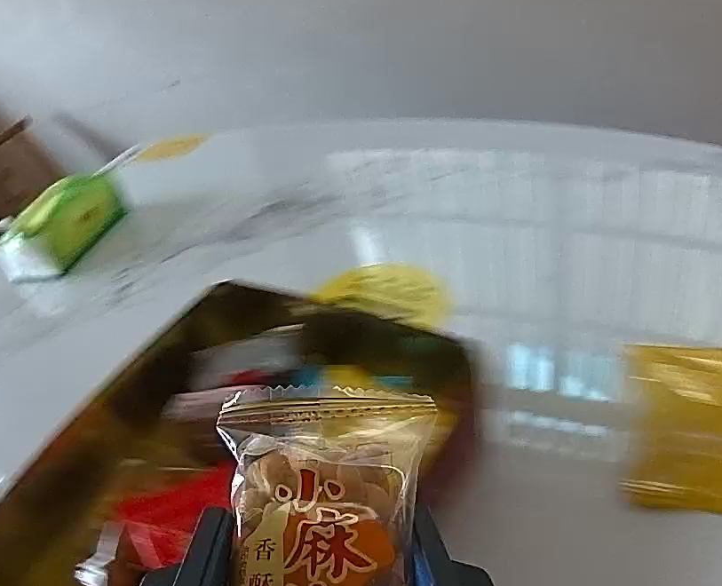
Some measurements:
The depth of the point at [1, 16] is 1.385 m.
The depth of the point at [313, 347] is 0.303 m.
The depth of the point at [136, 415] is 0.283 m.
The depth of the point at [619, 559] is 0.188 m.
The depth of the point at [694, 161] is 0.431 m.
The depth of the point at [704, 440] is 0.204 m.
